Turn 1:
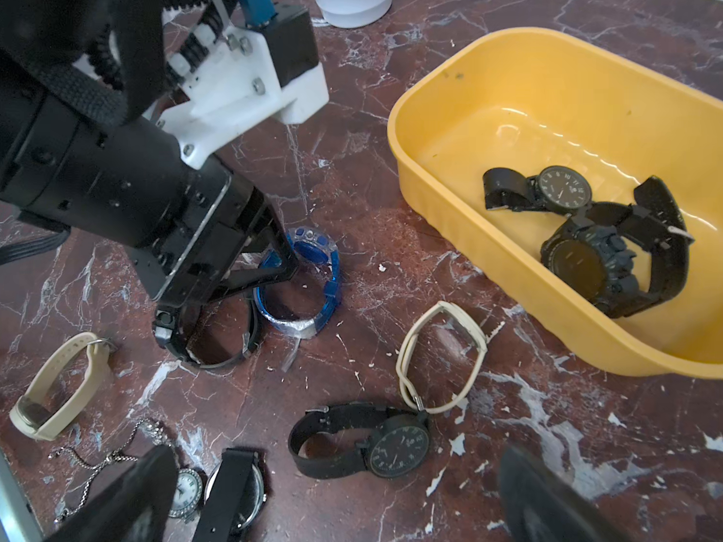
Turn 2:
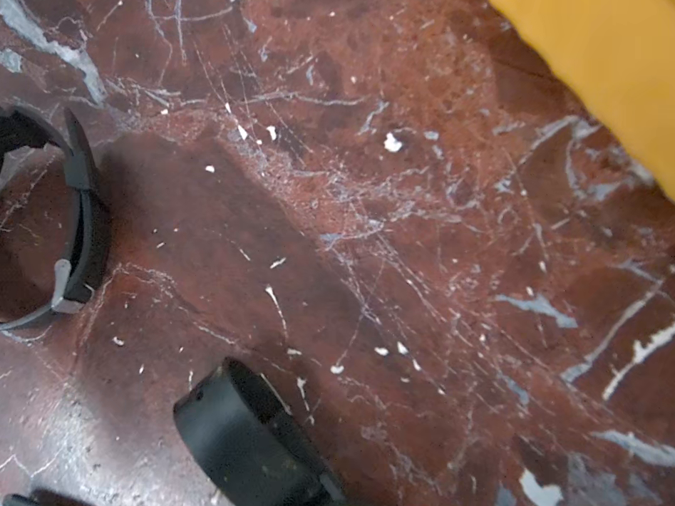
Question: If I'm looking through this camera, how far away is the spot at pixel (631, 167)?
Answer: Depth: 16.5cm.

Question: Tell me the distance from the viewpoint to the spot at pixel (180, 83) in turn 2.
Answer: 18.2cm.

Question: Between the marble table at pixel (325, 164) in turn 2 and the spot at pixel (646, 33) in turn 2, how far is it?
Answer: Roughly 8.9cm.

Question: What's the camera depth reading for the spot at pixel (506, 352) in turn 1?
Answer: I'd say 23.5cm.

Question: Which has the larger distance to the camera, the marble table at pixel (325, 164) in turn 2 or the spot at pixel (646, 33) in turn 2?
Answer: The farther one is the marble table at pixel (325, 164) in turn 2.

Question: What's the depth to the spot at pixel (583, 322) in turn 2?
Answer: Looks like 15.4cm.

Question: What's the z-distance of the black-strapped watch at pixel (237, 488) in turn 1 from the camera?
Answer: It's about 19.4cm away.

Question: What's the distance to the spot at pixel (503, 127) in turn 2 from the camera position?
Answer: Approximately 17.0cm.

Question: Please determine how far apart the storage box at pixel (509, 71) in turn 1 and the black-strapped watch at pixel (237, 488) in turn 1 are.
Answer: The distance is about 36.6cm.

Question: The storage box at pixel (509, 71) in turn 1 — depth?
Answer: Around 29.8cm.

